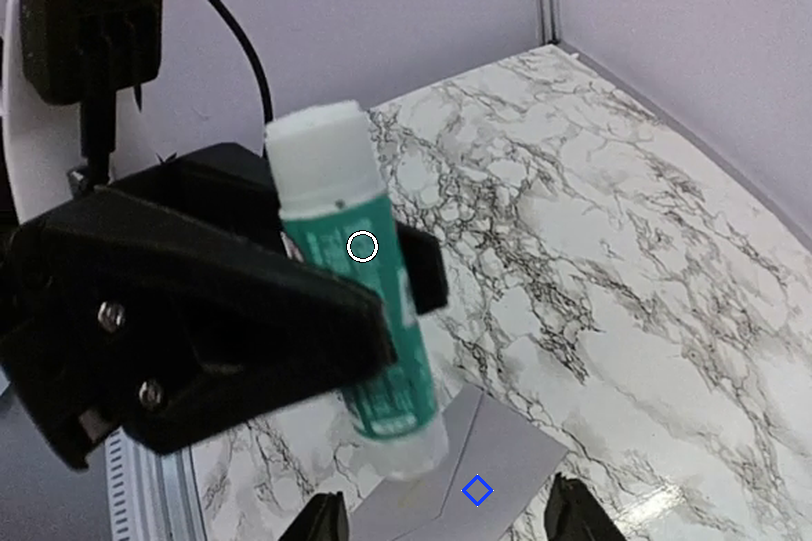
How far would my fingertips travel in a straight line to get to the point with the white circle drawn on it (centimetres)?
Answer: My estimate: 6.0 cm.
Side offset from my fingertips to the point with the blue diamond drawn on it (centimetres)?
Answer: Should be 3.8 cm right.
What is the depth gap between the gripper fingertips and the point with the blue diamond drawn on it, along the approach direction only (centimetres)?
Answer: Approx. 18.7 cm.
